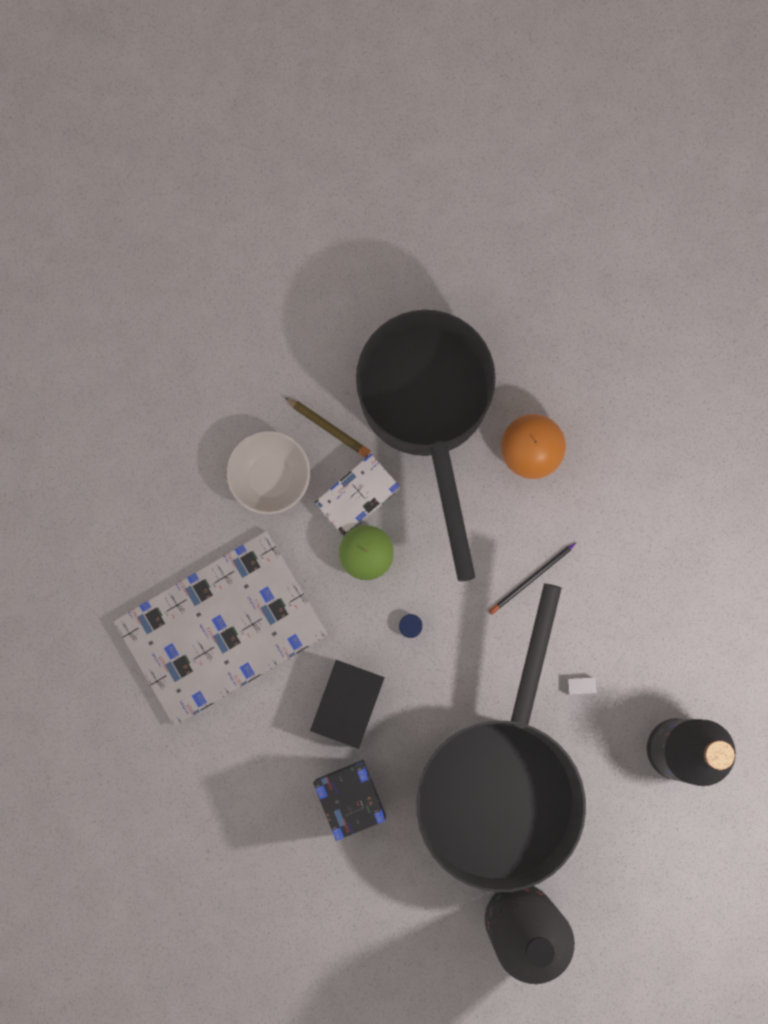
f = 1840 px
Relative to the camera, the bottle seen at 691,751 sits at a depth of 205 centimetres.
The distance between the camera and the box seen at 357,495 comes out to 228 centimetres.
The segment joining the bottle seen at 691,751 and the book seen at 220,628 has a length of 61 centimetres.
